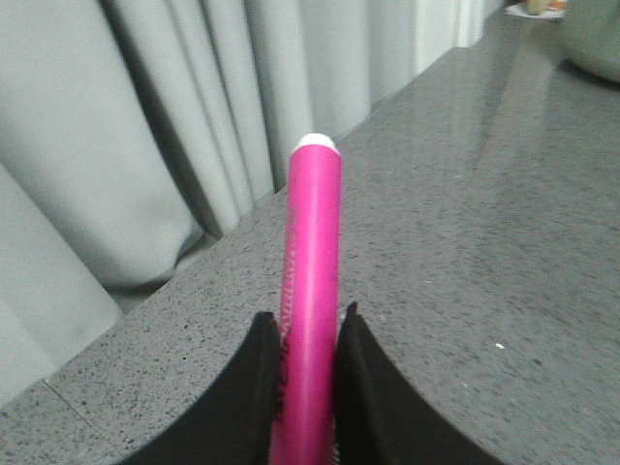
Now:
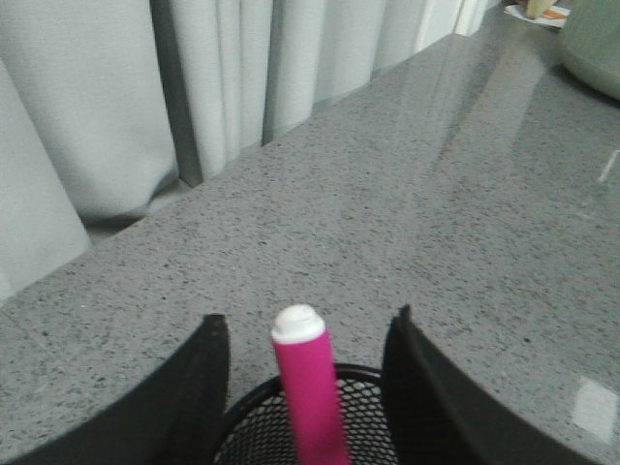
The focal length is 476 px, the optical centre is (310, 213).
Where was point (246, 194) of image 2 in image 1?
[256, 246]
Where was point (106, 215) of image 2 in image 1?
[135, 284]
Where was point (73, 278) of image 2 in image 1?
[106, 349]
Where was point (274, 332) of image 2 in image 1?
moved
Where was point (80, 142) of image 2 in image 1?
[103, 225]
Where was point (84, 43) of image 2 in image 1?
[91, 142]
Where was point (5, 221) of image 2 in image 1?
[41, 308]
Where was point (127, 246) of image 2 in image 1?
[151, 313]
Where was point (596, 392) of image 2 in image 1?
out of view
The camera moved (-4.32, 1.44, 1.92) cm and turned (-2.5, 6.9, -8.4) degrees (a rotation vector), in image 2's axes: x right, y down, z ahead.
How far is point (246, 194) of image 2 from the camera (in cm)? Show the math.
Same point in image 1: (256, 246)
Lens distortion: small
Corrected for the turn = (256, 246) rotated by (2.5, -6.9, 8.4) degrees = (194, 213)
Disparity in x = 194 - 246 = -52 px
Pixels from centre = 194 - 310 = -116 px
Depth = (focal length × move right - pixels from centre × move ahead) / disparity = (476 × (-4.32) - (-116) × 1.92) / (-52) = (-2056.32 - (-222.72)) / (-52) = -1833.6 / (-52) = 35.3 cm
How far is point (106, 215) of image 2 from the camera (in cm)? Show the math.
Same point in image 1: (135, 284)
Lens distortion: small
Corrected for the turn = (135, 284) rotated by (2.5, -6.9, 8.4) degrees = (60, 234)
Disparity in x = 60 - 106 = -46 px
Pixels from centre = 60 - 310 = -250 px
Depth = (focal length × move right - pixels from centre × move ahead) / disparity = (476 × (-4.32) - (-250) × 1.92) / (-46) = (-2056.32 - (-480)) / (-46) = -1576.32 / (-46) = 34.3 cm
